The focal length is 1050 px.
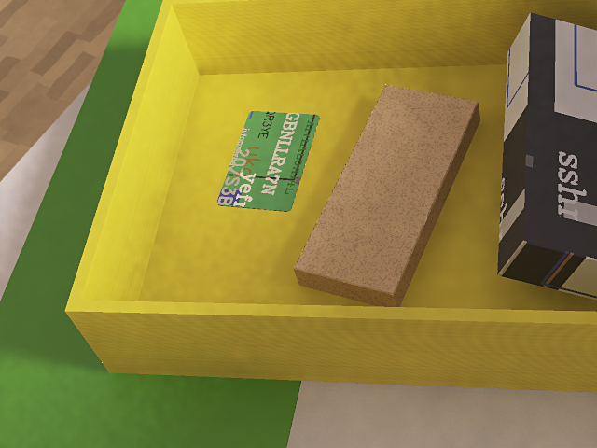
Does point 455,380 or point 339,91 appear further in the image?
point 339,91

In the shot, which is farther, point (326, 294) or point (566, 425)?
point (326, 294)

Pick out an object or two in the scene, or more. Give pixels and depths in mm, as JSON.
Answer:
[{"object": "card", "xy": [269, 161], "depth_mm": 734}]

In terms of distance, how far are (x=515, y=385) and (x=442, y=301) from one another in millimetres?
71

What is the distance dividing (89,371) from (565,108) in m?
0.336

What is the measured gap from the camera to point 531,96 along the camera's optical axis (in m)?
0.628

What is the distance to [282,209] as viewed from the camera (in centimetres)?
70.6

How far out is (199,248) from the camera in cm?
70.2

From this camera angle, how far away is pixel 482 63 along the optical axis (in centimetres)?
74.7

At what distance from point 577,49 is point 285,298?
0.788 feet

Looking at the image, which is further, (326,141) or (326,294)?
(326,141)

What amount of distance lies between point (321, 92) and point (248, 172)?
8.4 cm

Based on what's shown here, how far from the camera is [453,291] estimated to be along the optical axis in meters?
0.643

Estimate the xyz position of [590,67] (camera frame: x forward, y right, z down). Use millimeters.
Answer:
(653, 181, -97)

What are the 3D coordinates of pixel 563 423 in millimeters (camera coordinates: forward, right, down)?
(584, 147, 110)

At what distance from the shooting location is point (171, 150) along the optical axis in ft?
2.440

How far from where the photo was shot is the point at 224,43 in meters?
0.768

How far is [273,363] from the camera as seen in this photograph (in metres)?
0.618
